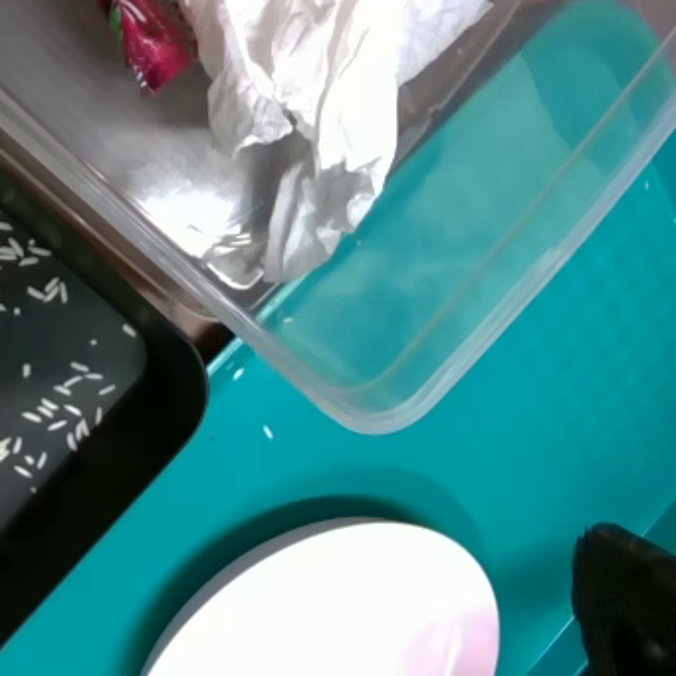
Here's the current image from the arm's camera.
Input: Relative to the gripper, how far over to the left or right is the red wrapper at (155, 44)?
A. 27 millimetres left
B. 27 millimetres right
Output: A.
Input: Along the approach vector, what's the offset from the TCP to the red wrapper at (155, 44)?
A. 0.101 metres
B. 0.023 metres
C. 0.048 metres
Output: A.
